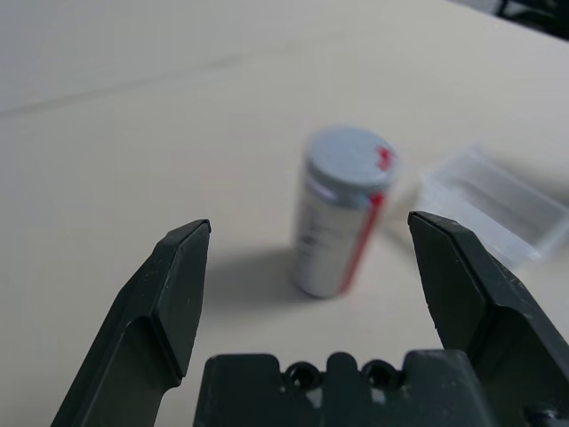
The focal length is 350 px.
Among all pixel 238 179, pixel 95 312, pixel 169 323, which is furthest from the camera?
pixel 238 179

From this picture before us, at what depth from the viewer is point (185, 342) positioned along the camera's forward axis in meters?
0.093

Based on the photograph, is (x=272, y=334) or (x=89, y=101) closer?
(x=272, y=334)

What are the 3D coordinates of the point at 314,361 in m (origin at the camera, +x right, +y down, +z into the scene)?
(0.020, 0.099, 0.237)

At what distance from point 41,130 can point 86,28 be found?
0.278 metres

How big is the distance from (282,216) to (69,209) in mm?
184

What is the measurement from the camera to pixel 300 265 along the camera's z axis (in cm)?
24.0

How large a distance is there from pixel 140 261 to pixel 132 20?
0.501 metres

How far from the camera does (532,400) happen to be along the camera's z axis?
6.8cm

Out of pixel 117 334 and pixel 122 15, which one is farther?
pixel 122 15

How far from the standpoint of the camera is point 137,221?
11.73 inches

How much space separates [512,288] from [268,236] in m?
0.237

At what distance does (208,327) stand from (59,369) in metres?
0.092

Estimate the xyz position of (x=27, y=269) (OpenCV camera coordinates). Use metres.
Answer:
(-0.190, 0.040, 0.255)

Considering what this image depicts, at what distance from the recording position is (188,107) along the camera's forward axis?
1.398ft

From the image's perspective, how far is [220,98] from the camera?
0.449 metres

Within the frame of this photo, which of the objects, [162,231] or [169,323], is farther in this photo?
[162,231]

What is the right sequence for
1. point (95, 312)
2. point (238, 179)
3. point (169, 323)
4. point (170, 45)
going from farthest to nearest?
point (170, 45)
point (238, 179)
point (95, 312)
point (169, 323)

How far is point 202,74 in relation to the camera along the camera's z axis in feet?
1.594

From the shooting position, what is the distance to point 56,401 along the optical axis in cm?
20.1

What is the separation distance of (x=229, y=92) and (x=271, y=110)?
0.212 feet

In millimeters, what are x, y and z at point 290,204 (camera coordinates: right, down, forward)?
(5, -10, 336)

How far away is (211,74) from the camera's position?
1.603ft
